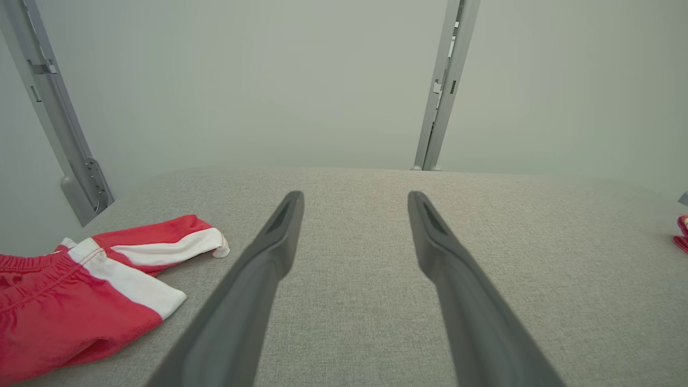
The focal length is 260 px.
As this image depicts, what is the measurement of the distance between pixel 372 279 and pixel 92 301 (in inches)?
9.33

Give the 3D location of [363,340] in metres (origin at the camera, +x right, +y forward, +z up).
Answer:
(0.017, 0.218, -0.131)

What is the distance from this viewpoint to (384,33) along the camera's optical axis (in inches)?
25.21

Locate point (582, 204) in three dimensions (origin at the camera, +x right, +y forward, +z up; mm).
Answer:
(406, 429, -34)

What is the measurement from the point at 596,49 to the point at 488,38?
1.039ft

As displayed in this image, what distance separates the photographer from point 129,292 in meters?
0.218

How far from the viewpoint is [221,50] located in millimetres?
639

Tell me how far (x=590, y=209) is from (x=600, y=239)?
0.094m

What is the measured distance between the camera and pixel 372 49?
2.156 ft

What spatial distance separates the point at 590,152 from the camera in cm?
82.4

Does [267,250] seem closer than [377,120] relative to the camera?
Yes

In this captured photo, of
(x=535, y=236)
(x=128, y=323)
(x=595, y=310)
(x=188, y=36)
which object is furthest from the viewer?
(x=188, y=36)

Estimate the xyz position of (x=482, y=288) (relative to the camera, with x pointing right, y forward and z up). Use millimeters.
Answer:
(35, 65, -26)

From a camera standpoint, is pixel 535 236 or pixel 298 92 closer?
pixel 535 236

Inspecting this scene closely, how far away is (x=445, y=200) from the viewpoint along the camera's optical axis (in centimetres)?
40.5

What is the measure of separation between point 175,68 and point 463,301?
810 millimetres

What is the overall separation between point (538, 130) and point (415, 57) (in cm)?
45.4

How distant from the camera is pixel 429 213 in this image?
9.2 centimetres

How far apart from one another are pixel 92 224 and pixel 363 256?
14.67 inches

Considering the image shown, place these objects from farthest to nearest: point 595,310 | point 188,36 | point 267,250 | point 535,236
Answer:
point 188,36
point 535,236
point 595,310
point 267,250

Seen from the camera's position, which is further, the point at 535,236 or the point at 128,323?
the point at 535,236

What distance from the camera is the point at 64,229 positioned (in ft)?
2.048

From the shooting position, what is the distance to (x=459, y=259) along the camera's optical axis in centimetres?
7.3
